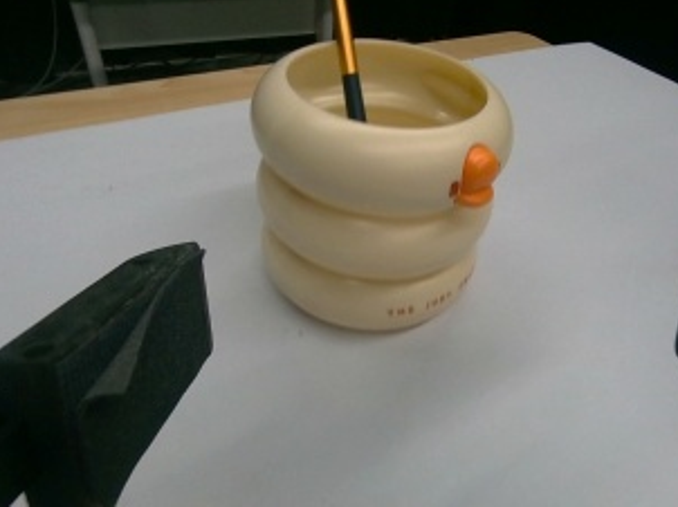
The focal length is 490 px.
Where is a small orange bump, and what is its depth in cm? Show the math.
Location: (483, 164)
Endpoints: (471, 205), (486, 148)
Size in pixels = sqrt((486 - 471)^2 + (205 - 148)^2) = 59 px
Physical size: about 2.0 cm
Distance from the camera = focal length * physical size / size in pixels = 490 * 2.0 / 59 = 16.6 cm
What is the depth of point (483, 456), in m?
0.181
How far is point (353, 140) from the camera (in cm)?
15.6
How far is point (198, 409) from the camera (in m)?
0.181
